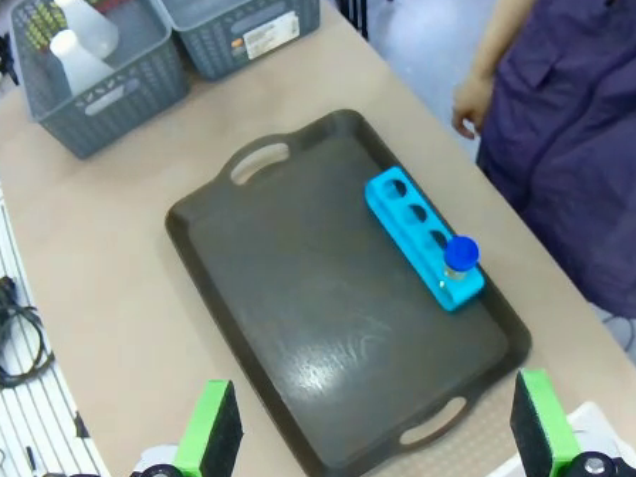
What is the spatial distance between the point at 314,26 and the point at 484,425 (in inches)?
23.76

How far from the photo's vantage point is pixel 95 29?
28.74 inches

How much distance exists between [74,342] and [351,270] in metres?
0.370

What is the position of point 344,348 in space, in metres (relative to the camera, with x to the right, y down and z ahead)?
(0.028, 0.124, 0.571)

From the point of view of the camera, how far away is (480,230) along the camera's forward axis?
60.6 cm

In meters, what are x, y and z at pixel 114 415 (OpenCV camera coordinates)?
(-0.253, 0.214, 0.574)

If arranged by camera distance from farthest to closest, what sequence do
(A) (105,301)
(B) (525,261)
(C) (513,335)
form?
(A) (105,301), (B) (525,261), (C) (513,335)

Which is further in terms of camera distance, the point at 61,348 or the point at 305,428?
the point at 61,348

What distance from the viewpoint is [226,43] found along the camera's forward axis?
0.672m

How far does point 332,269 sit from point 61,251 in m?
0.380

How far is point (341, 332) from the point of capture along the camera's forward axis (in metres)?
0.577

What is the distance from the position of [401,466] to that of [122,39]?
765 millimetres

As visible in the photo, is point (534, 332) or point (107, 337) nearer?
point (534, 332)

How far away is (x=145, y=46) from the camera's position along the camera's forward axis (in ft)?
2.525

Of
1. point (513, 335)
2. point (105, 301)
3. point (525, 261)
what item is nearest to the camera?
point (513, 335)

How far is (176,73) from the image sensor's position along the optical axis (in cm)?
67.1

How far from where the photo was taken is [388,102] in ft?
2.254

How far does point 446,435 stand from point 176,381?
0.314 m

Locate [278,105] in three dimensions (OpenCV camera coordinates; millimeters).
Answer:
(-56, -185, 705)

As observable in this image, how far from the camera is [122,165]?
2.295 feet

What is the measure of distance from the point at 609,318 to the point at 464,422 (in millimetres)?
1130

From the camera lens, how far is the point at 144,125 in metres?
0.720

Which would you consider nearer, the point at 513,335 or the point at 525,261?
the point at 513,335
